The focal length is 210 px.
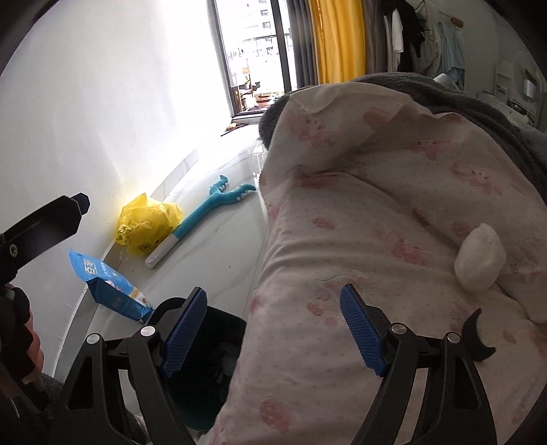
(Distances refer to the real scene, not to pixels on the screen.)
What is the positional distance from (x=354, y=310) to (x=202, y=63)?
6.689ft

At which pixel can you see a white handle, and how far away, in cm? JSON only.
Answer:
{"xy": [162, 251], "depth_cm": 82.2}

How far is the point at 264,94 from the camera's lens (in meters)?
2.582

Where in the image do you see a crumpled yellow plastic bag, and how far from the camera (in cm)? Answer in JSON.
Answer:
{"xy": [147, 223], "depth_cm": 80.0}

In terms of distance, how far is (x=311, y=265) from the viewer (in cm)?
20.0

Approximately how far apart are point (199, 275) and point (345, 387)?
72.7cm

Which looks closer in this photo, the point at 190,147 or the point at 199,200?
the point at 199,200

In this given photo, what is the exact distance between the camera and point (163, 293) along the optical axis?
2.324 ft

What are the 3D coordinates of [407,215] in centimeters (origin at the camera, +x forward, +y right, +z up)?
(23.0, 17.3, 2.0)

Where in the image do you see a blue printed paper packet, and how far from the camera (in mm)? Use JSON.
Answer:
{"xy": [109, 284], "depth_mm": 482}

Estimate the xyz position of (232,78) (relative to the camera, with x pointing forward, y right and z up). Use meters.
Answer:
(1.748, -0.424, 1.595)

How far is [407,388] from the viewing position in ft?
0.135

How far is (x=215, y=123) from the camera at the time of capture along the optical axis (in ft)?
5.629

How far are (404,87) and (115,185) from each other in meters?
1.124

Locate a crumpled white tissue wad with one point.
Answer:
(480, 259)

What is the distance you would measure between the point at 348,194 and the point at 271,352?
216 millimetres

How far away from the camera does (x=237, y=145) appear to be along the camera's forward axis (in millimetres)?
1574

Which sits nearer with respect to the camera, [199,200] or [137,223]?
[137,223]

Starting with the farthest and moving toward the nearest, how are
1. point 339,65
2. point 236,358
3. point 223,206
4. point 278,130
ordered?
point 339,65 > point 223,206 > point 236,358 > point 278,130

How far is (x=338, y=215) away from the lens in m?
0.242

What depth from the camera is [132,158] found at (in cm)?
88.6
